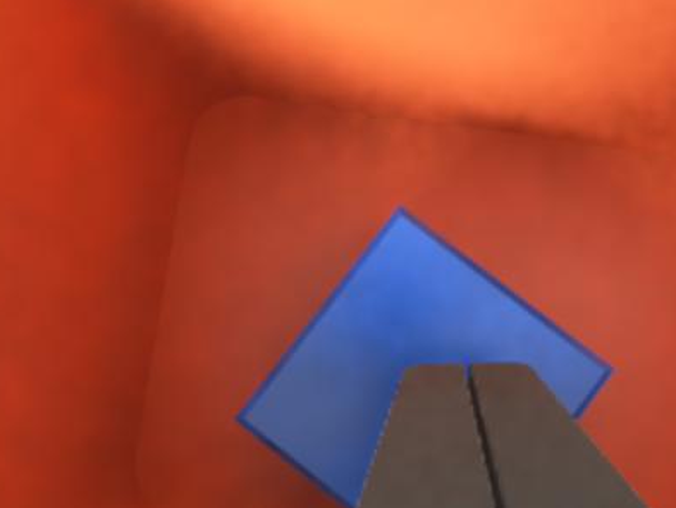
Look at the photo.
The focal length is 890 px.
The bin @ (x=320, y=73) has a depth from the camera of 143 mm.
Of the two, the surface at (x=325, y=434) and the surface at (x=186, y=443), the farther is the surface at (x=186, y=443).
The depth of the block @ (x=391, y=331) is 125 mm.
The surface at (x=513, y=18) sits 103 mm from the camera.
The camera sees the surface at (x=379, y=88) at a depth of 147 mm.
